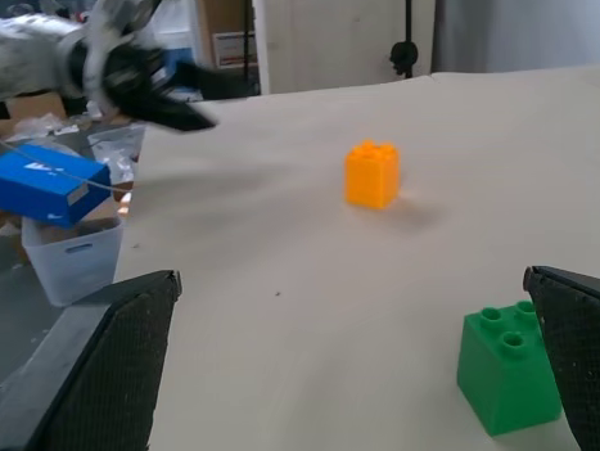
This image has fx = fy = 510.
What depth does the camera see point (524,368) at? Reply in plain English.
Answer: In this image, the depth of point (524,368) is roughly 17.1 cm.
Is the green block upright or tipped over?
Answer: It's upright, with its studs facing up.
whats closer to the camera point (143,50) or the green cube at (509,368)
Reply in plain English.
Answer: Between the green cube at (509,368) and point (143,50), the nearer to the camera turns out to be the green cube at (509,368).
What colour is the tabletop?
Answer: It's a pale off-white or light grey.
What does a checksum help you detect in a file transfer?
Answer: It helps detect whether the data got corrupted or changed along the way.
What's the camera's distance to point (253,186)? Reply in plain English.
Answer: The distance from the camera to point (253,186) is 41.9 cm.
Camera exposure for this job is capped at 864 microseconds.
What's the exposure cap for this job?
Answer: 864 microseconds
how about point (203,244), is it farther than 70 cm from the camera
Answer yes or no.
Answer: no
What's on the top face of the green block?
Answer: Raised round studs
